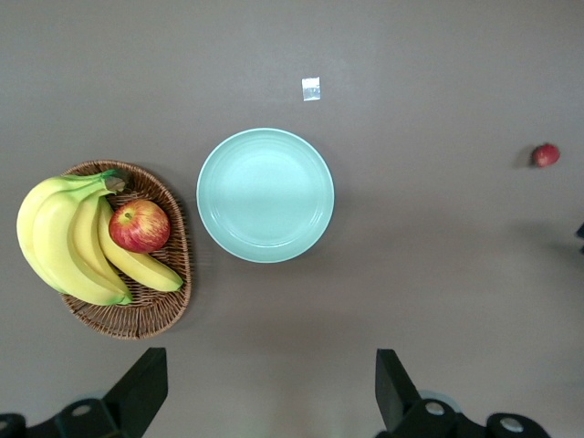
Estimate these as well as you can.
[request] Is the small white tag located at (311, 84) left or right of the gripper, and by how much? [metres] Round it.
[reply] 0.03 metres right
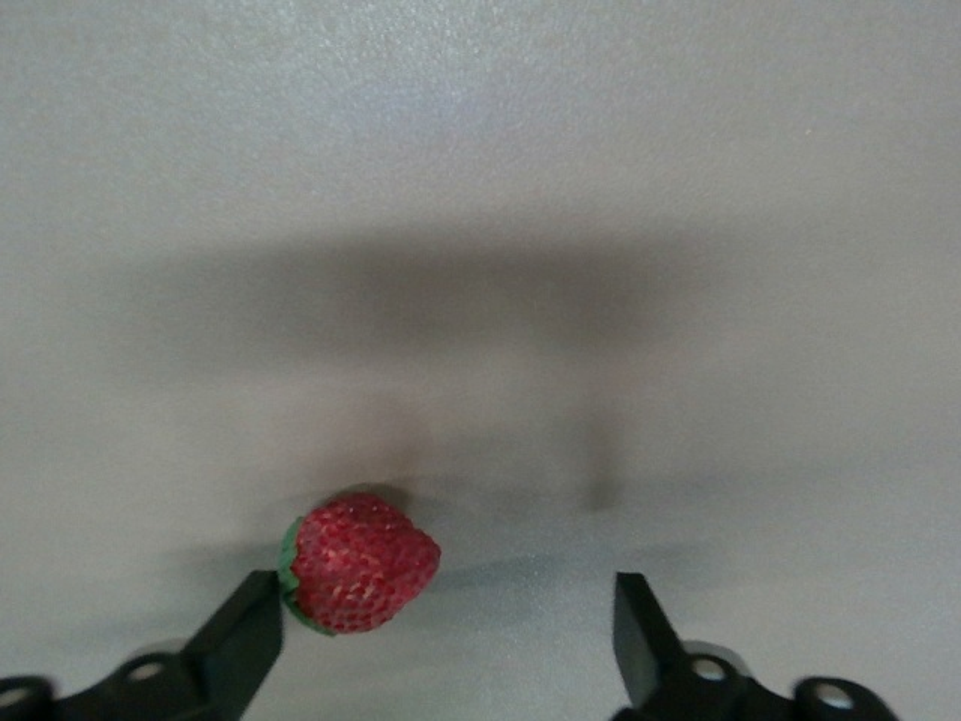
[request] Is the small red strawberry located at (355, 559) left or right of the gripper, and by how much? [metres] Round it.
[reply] 0.02 metres left
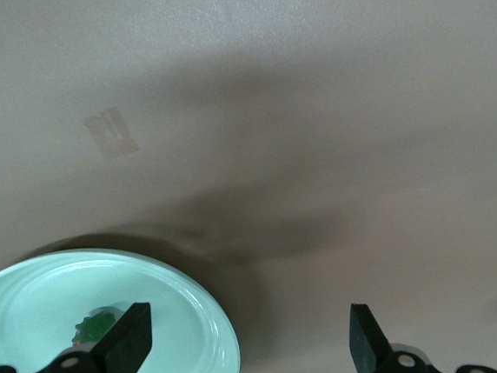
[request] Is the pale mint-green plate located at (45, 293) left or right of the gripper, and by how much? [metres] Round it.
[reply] 0.15 metres left
